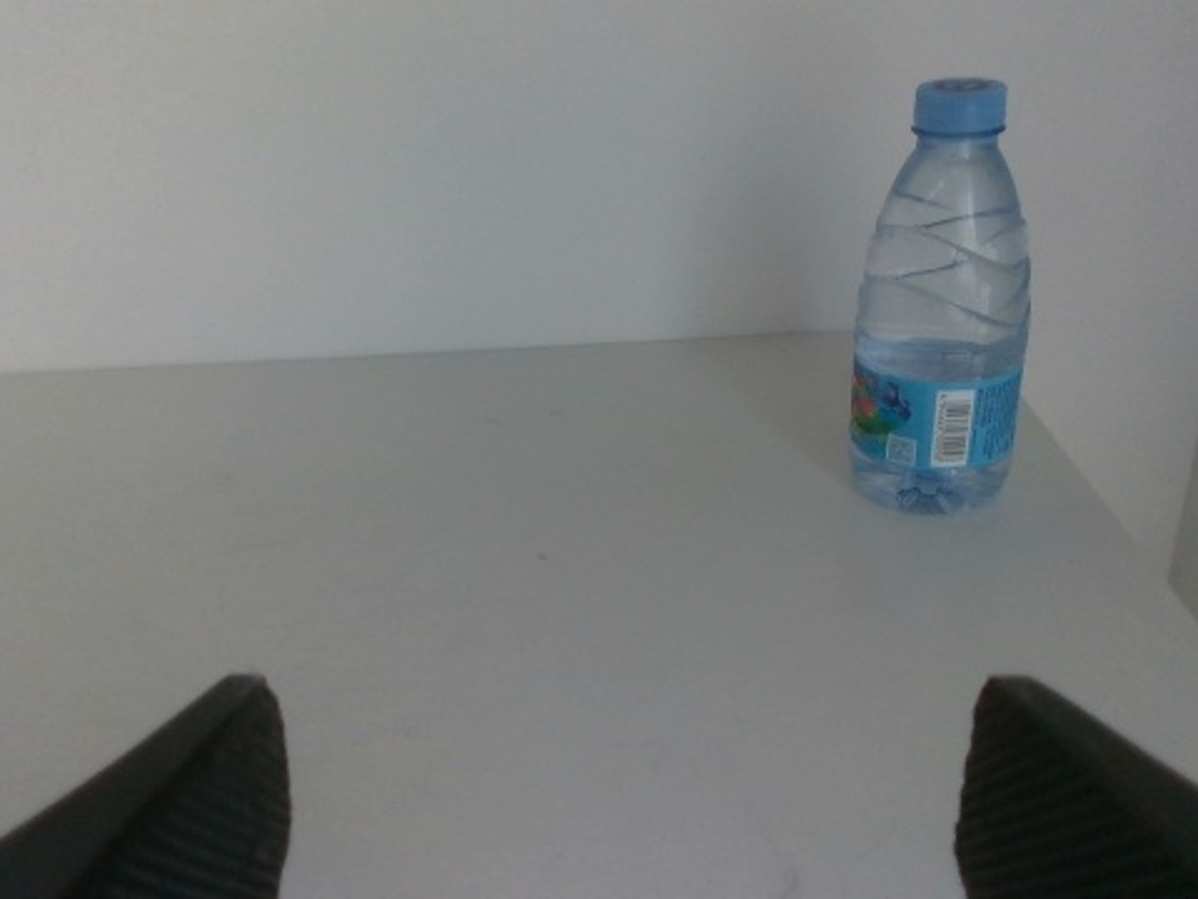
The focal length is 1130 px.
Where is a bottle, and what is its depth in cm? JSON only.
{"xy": [944, 300], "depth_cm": 42.3}
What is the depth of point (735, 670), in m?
0.391
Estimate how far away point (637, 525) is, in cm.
47.9
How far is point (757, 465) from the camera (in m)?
0.520
